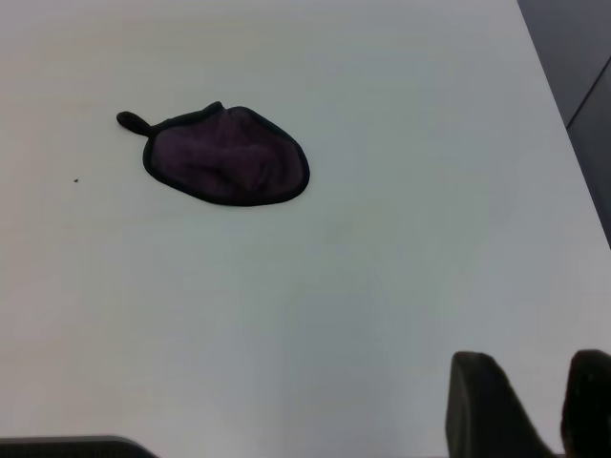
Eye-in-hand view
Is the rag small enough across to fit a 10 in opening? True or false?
True
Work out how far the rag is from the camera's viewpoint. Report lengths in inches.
About 22.4 in
